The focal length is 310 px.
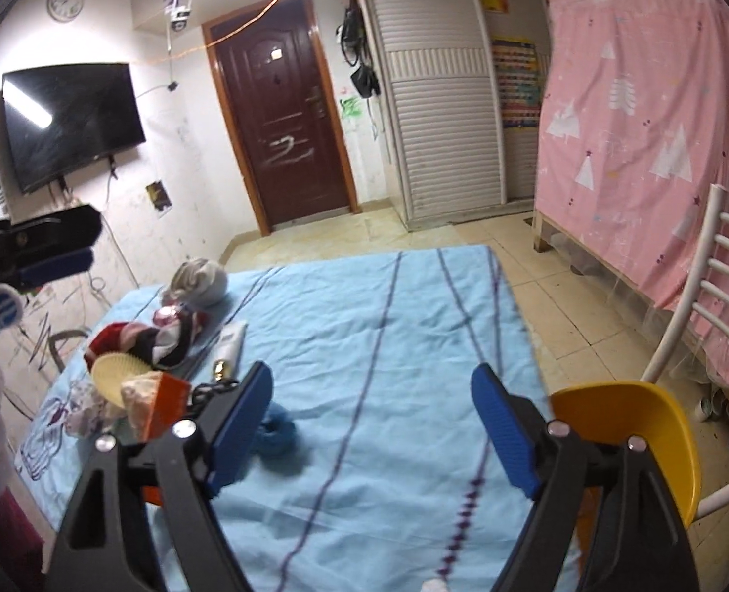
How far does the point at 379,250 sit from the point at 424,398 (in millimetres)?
1820

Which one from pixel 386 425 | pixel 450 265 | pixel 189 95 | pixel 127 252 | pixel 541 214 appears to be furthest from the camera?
pixel 189 95

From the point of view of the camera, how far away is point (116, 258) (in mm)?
1105

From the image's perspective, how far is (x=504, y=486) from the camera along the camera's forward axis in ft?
0.409

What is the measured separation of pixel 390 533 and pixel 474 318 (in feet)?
0.554

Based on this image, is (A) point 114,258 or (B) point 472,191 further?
(B) point 472,191

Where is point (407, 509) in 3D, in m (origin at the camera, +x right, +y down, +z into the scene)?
(0.022, 0.110, 0.128)

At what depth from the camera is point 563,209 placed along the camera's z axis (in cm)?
122.3

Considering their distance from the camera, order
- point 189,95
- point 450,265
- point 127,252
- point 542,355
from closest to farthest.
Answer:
point 450,265 < point 542,355 < point 127,252 < point 189,95

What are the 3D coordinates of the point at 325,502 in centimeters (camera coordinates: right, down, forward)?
(-2.2, 11.2, 13.7)

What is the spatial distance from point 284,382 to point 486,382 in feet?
0.526

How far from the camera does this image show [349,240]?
218.0 cm

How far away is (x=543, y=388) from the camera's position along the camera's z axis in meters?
0.167

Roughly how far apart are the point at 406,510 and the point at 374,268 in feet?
0.776

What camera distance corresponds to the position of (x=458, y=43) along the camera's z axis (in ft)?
4.389

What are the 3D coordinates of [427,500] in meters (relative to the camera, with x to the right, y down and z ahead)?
(0.032, 0.107, 0.130)

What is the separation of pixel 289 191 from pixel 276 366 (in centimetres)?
249.3

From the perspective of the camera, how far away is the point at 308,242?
230.0cm

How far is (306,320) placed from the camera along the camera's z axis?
0.274m

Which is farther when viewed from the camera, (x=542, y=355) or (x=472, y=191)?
(x=472, y=191)

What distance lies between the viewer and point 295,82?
1.940 m

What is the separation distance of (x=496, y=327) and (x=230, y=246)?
104.76 inches

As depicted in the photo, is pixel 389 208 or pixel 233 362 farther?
pixel 389 208
